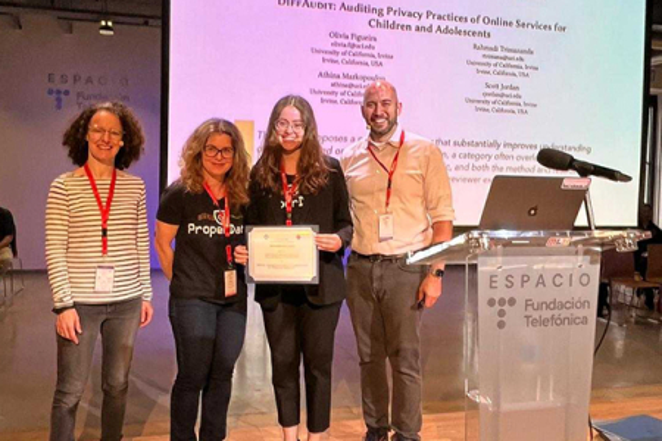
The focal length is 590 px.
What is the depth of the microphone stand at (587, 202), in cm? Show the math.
Edge pixels: (585, 175), (592, 230)
Actual span across the line of sight ≈ 20.2 cm
Span in the image = √((592 - 585)² + (230 - 175)²) = 55 px
Distance = focal length × actual span / span in the image = 590 × 20.2 / 55 = 216.7 cm
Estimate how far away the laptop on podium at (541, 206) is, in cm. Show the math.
Edge pixels: (485, 201), (582, 204)
Actual span across the line of sight ≈ 32.3 cm
Span in the image = √((582 - 485)² + (204 - 201)²) = 97 px
Distance = focal length × actual span / span in the image = 590 × 32.3 / 97 = 196.5 cm
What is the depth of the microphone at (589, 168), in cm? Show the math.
Edge pixels: (536, 155), (632, 178)
Actual span across the line of sight ≈ 35.4 cm
Span in the image = √((632 - 536)² + (178 - 155)²) = 99 px
Distance = focal length × actual span / span in the image = 590 × 35.4 / 99 = 211.0 cm
